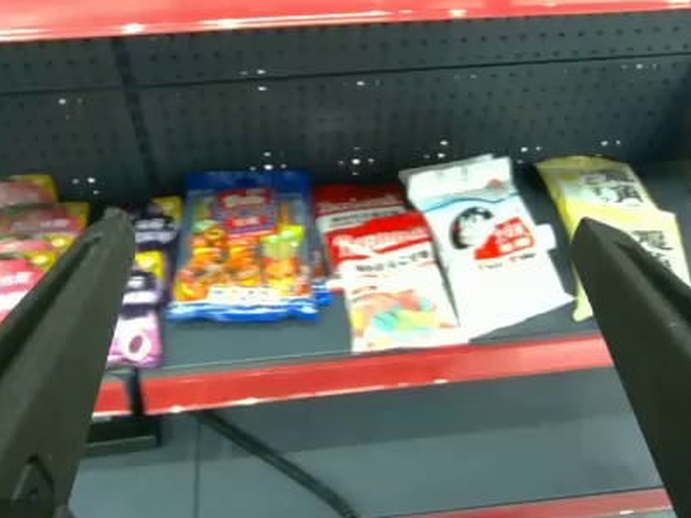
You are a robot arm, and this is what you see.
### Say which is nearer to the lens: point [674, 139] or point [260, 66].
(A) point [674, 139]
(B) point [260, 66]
B

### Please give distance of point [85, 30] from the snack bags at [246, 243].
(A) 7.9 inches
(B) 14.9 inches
B

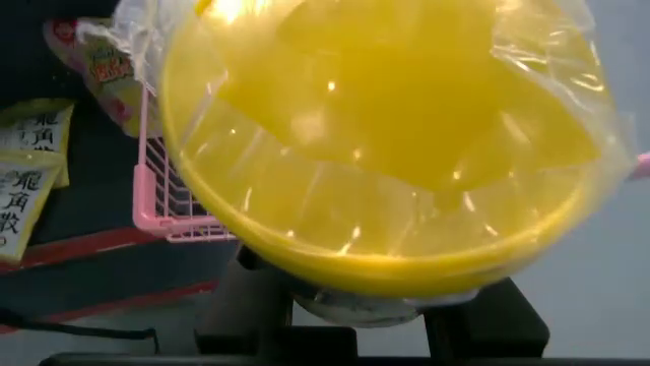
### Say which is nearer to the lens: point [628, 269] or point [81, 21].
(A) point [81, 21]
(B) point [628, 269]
A

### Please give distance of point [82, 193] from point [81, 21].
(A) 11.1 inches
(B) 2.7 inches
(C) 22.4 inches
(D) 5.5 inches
A

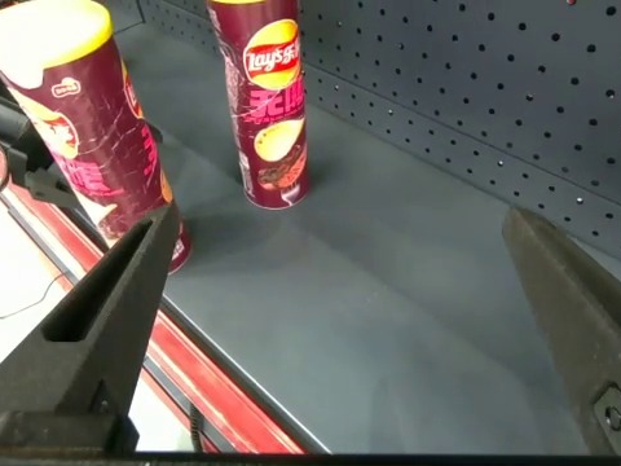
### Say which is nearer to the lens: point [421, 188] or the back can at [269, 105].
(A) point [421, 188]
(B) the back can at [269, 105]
B

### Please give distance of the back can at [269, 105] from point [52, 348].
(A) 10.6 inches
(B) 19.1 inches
A

